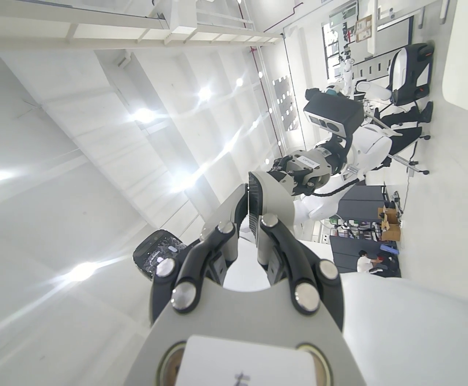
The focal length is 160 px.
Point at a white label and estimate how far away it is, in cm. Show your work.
Position in the image: (210, 361)
Edges: (182, 360), (313, 360)
Apparent size = 313 - 182 = 131 px
Actual size ≈ 3.5 cm
Distance from the camera = focal length × actual size / apparent size = 160 × 3.5 / 131 = 4.3 cm
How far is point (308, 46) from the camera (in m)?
6.124
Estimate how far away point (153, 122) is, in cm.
437.2
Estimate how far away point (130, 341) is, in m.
4.030
